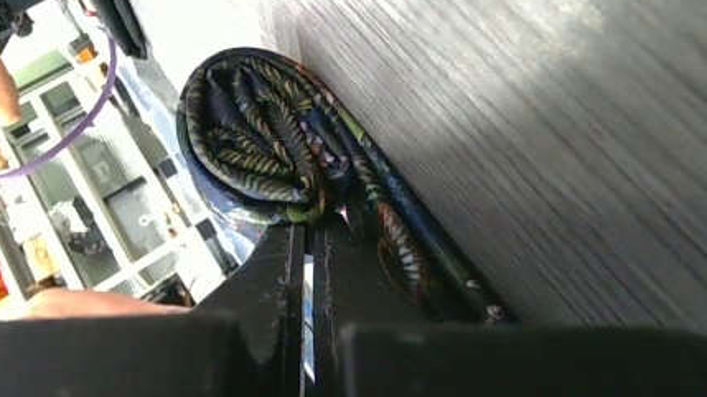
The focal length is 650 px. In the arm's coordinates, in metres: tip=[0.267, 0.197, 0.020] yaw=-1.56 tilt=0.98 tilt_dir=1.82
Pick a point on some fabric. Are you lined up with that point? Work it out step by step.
Fabric: pixel (279, 155)
Spot straight below the gripper: (356, 199)
Gap right in the image ≈ -0.009 m
Gap up in the image ≈ 0.022 m
Image right, in the arm's axes = (cos(yaw), sin(yaw)) = (cos(-1.56), sin(-1.56)) = (0.011, -1.000)
Image up, in the arm's axes = (-sin(yaw), cos(yaw)) = (1.000, 0.011)
Move = gap right * image right + gap up * image up = -0.009 * (0.011, -1.000) + 0.022 * (1.000, 0.011) = (0.022, 0.009) m
New position = tip + move = (0.267, 0.197) + (0.022, 0.009) = (0.289, 0.206) m
Distance to move = sqrt(0.022^2 + 0.009^2) = 0.024 m
Lined up (within 0.02 m)? 0.024 >= 0.02, so no
